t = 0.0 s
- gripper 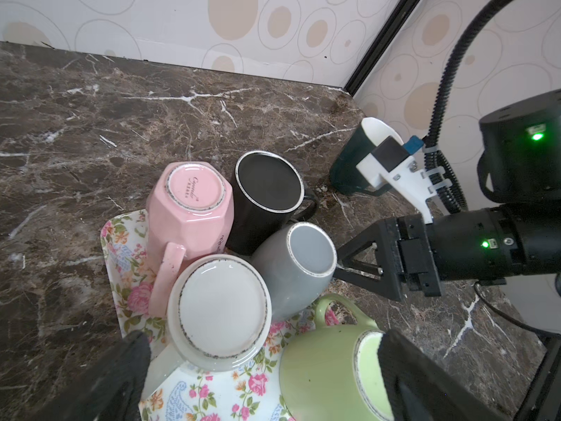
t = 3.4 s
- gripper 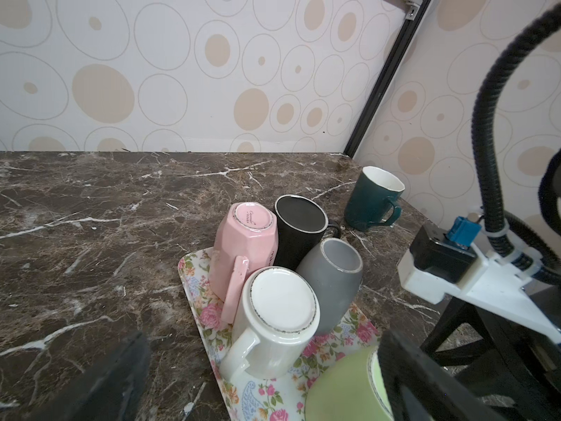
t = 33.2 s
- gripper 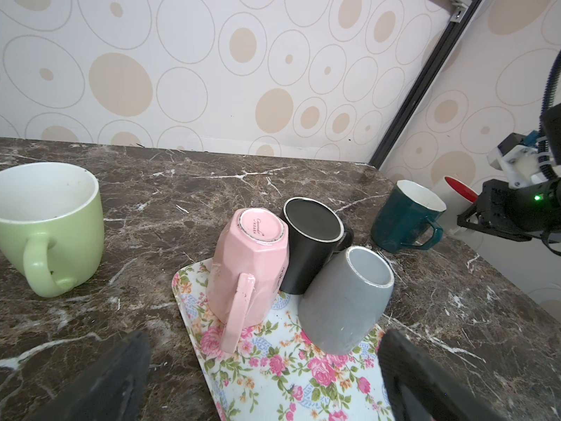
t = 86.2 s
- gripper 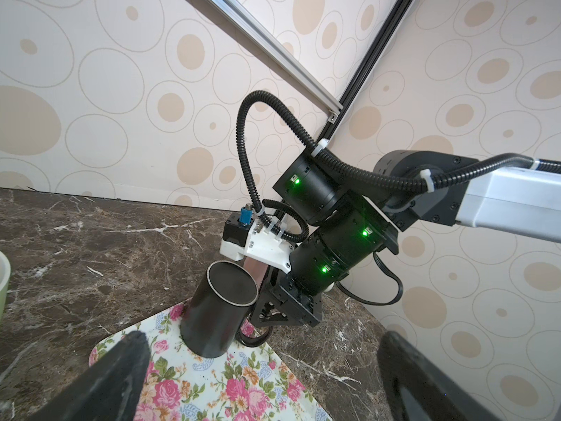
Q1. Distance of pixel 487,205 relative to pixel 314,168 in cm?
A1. 15.4 cm

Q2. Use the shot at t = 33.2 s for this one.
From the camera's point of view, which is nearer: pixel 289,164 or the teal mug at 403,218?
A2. The teal mug at 403,218

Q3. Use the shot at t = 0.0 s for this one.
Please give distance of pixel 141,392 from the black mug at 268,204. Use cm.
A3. 16.7 cm

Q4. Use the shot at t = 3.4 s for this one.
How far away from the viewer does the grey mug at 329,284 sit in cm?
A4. 27.4 cm

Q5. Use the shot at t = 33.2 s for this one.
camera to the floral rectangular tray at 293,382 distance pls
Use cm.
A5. 24.1 cm

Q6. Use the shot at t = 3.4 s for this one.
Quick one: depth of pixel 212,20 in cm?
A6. 47.4 cm

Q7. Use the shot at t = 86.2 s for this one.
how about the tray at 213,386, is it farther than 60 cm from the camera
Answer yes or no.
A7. No

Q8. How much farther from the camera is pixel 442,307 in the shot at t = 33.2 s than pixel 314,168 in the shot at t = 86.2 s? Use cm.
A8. 16.3 cm

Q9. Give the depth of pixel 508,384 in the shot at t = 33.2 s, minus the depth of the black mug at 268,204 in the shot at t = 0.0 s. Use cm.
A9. 10.3 cm

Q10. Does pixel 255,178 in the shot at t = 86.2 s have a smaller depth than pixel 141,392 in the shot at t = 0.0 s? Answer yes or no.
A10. No

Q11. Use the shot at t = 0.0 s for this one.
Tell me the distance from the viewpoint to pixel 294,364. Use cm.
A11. 23.1 cm

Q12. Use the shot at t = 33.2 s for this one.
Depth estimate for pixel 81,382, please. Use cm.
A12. 6.4 cm

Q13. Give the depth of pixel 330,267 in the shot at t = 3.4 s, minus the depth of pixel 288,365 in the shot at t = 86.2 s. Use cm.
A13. -11.7 cm

